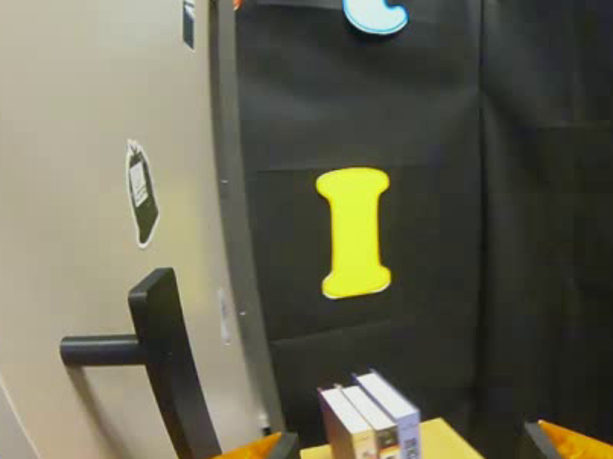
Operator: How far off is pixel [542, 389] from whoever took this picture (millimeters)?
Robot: 1045
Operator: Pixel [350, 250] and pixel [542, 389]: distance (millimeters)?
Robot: 611
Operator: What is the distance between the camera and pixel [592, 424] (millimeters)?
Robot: 896
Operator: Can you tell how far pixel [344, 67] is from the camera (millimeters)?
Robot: 983
